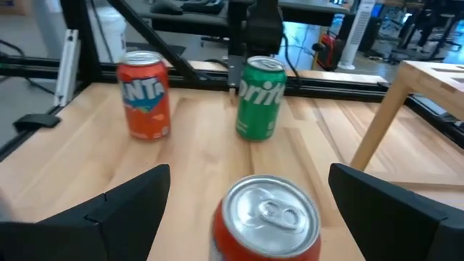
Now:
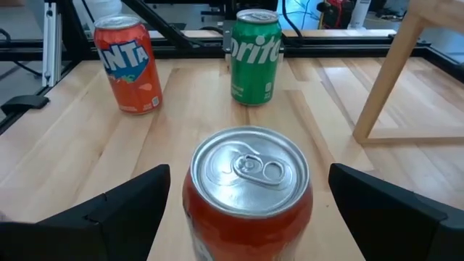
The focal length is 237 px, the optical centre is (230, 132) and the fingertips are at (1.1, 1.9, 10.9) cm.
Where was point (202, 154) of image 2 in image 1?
[231, 196]
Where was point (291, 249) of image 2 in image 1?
out of view
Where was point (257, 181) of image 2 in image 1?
[276, 225]
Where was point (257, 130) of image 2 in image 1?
[275, 178]
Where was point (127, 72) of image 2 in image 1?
[144, 104]
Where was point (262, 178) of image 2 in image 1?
[281, 223]
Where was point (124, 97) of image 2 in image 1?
[137, 125]
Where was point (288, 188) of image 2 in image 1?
[302, 234]
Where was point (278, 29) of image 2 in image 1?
[284, 76]
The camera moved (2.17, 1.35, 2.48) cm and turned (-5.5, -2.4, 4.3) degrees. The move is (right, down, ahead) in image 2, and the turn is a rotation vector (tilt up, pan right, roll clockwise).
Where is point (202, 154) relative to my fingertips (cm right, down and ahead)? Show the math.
Match in image 1: (231, 196)
Lens distortion: small
Without the rotation = (231, 196) rotated by (5.5, 2.4, -4.3) degrees = (245, 172)
Parallax in x = 245 − 202 = 43 px
Pixels from centre = 245 − 230 = 15 px
Depth = (focal length × move right − pixels from centre × move ahead) ÷ parallax = (237 × 2.17 − 15 × 2.48) ÷ 43 = (514.29 − 37.2) ÷ 43 = 477.09 ÷ 43 = 11.1 cm
Right of the camera = (x − centre x) × depth ÷ focal length = (202 − 230) × 11.1 ÷ 237 = -1.3 cm
Down from the camera = (y − centre y) × depth ÷ focal length = (154 − 132) × 11.1 ÷ 237 = 1.0 cm
Offset = (right, down, depth) − fingertips = (-1.3, 1.0, 11.1) − (1.1, 1.9, 10.9) = (-2.4, -0.9, 0.2) cm
Would closing now pinch that exact spot? maybe
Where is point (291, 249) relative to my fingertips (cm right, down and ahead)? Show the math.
Match in image 1: out of view, so can't triangulate
Depth ≈ 10.6 cm
Right of the camera = (x − centre x) × depth ÷ focal length = (291 − 230) × 10.6 ÷ 237 = 2.7 cm
Down from the camera = (y − centre y) × depth ÷ focal length = (249 − 132) × 10.6 ÷ 237 = 5.2 cm
Offset = (right, down, depth) − fingertips = (2.7, 5.2, 10.6) − (1.1, 1.9, 10.9) = (1.6, 3.3, -0.3) cm
Would closing now pinch that exact spot? no
